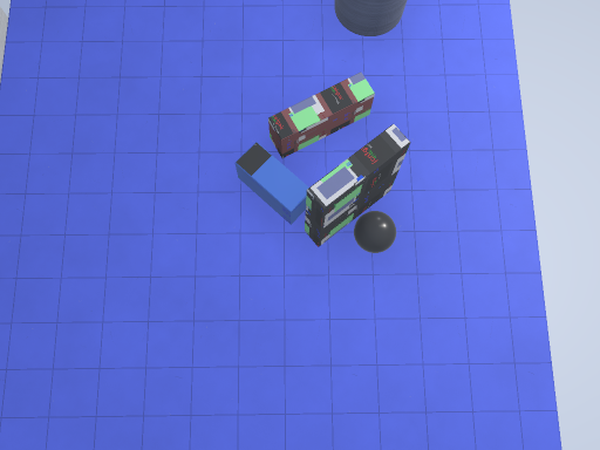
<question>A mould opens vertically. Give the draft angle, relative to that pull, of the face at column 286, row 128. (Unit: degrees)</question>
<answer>89 deg</answer>
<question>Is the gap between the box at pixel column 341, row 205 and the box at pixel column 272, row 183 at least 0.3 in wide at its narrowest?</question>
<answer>yes</answer>
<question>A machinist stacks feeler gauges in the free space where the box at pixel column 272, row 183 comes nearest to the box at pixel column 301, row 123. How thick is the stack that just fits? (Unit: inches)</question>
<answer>0.6 in</answer>
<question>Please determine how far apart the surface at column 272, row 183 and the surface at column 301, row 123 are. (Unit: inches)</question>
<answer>2.7 in</answer>
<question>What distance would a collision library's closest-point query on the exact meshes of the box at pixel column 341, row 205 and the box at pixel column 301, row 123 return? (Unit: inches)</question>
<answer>2.5 in</answer>
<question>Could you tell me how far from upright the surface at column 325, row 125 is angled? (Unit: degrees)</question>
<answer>0 deg</answer>
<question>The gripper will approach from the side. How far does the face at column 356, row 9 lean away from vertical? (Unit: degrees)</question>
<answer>2 deg</answer>
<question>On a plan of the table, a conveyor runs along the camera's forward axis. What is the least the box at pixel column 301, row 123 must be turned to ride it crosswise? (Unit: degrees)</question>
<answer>29 deg</answer>
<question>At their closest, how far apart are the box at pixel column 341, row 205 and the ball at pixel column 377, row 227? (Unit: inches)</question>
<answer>0.2 in</answer>
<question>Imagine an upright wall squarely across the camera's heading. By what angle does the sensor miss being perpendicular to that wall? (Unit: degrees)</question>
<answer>16 deg</answer>
